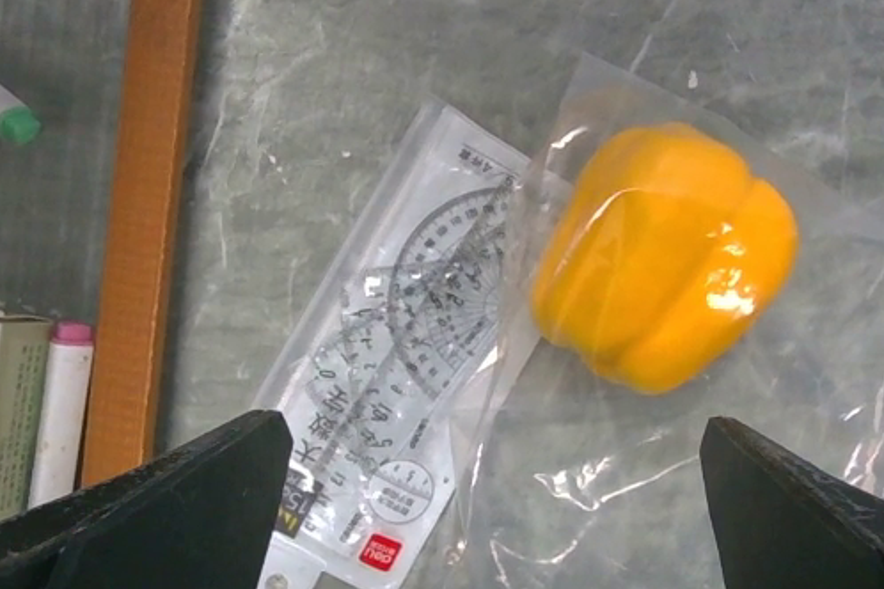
> What is the distance between the camera and the orange-yellow bell pepper? Say it as you would aloud.
nine inches
> Can I get the width of the orange-yellow bell pepper? Say it as you would aloud.
three inches
